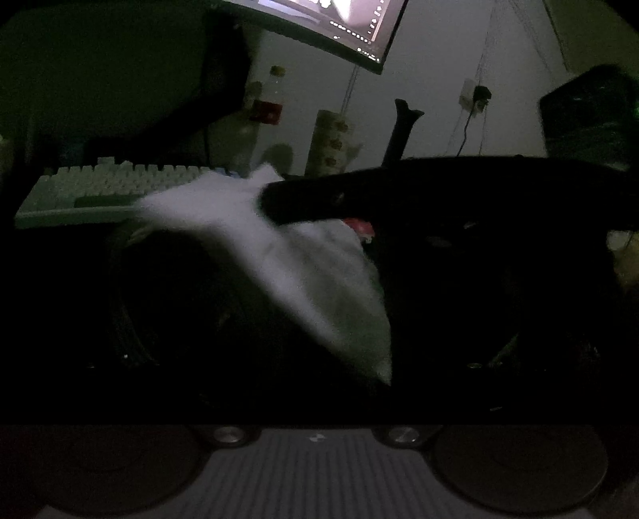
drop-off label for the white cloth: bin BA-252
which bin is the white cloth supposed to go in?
bin BA-252

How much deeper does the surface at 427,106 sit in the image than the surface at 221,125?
approximately 11.4 inches

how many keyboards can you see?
there's one keyboard.

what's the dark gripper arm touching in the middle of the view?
it's touching a white cloth.

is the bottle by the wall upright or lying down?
the bottle is standing upright.

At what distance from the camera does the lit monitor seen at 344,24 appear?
approximately 12.1 inches

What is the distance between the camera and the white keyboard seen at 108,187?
approximately 10.7 inches

